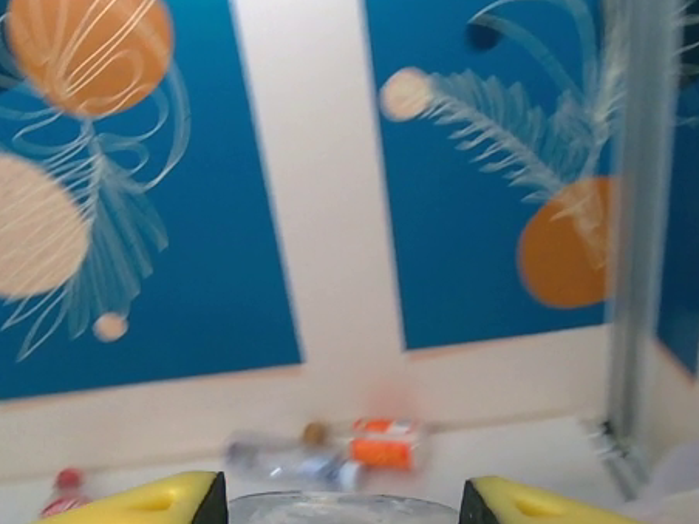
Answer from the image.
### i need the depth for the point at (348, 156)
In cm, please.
The depth is 65.7 centimeters.

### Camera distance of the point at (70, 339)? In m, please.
0.738 meters.

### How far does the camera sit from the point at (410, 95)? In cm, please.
Maybe 63.3 centimeters.

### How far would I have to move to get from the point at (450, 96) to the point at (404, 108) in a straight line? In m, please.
Just about 0.049 meters.

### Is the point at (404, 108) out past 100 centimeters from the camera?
no

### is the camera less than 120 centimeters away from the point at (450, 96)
yes

